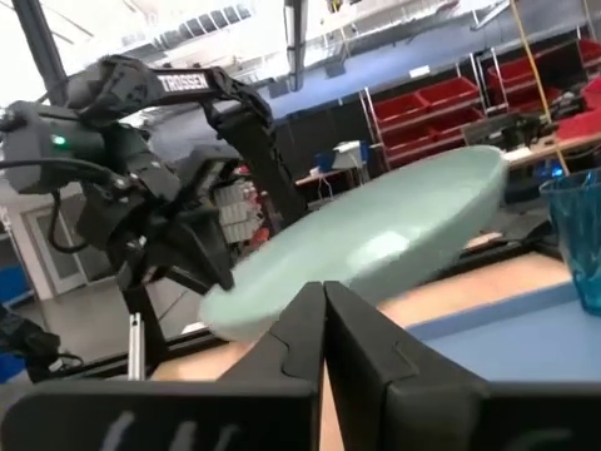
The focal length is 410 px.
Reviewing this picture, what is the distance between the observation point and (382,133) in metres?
3.779

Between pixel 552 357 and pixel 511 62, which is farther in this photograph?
pixel 511 62

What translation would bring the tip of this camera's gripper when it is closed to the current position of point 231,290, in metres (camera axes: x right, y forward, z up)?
(-0.069, 0.258, -0.040)

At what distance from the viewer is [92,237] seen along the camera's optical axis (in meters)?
0.339

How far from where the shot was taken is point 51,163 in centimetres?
31.7

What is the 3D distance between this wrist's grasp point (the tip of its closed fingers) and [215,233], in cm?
28.5

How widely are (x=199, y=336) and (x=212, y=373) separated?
144 millimetres

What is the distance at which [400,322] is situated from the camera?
62.1 centimetres

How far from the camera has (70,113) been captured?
0.354 m

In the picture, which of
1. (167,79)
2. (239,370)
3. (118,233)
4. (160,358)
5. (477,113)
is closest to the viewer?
(239,370)

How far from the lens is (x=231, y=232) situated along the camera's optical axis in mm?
2623

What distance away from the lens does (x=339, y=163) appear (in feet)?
11.921

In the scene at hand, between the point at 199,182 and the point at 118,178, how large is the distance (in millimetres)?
68

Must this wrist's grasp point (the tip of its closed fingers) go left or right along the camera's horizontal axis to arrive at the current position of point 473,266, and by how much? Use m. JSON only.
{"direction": "right", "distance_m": 0.306}

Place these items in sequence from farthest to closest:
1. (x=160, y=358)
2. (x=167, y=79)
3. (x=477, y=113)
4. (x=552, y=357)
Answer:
(x=477, y=113), (x=160, y=358), (x=167, y=79), (x=552, y=357)

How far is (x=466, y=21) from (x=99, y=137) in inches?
186.08

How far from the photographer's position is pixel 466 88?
373.0 cm

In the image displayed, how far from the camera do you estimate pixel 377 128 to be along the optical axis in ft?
12.442

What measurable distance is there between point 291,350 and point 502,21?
4.982 m

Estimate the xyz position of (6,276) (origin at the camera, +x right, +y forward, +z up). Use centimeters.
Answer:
(-238.5, 313.5, -41.2)

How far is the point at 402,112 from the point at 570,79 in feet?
4.184

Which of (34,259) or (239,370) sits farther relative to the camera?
(34,259)

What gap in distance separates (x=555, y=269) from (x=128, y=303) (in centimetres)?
71.8

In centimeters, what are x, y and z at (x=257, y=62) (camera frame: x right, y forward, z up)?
(-46.3, 425.1, 172.7)

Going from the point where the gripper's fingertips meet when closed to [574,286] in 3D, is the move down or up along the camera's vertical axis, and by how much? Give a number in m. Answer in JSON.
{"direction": "down", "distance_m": 0.059}

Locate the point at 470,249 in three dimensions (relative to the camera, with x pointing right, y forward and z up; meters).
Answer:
(0.322, 0.784, -0.047)

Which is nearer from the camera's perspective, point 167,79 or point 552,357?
point 552,357
